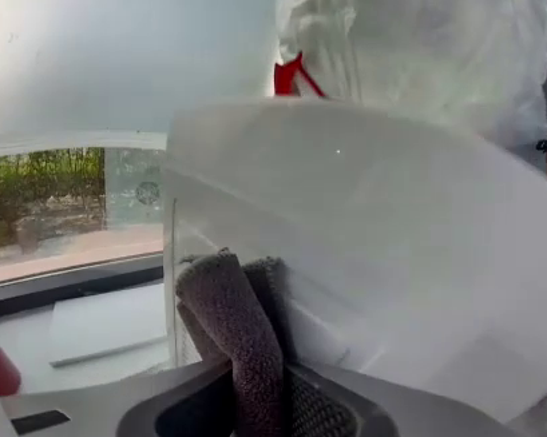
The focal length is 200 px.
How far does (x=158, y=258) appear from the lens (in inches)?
23.38

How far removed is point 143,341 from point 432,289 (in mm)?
513

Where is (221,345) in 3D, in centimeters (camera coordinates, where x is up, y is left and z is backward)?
(-5.6, 2.3, -7.7)

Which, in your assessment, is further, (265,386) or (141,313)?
(141,313)

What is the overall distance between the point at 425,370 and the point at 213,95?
2.401 feet

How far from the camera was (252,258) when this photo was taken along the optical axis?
10.8 centimetres

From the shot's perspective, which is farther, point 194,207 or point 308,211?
point 194,207

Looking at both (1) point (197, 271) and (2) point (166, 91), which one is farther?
(2) point (166, 91)

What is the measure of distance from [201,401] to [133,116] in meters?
0.618

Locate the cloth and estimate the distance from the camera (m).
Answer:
[233, 328], 0.078 m

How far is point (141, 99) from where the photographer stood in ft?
1.470

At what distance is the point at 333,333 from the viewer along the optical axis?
0.262ft

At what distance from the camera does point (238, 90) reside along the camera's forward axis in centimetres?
64.0

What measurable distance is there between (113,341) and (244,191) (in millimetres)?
478

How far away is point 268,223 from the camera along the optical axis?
99 millimetres

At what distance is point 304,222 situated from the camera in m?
0.087

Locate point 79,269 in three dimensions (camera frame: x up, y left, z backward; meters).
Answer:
(-0.119, 0.561, -0.429)

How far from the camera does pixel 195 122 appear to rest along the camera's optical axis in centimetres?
13.4
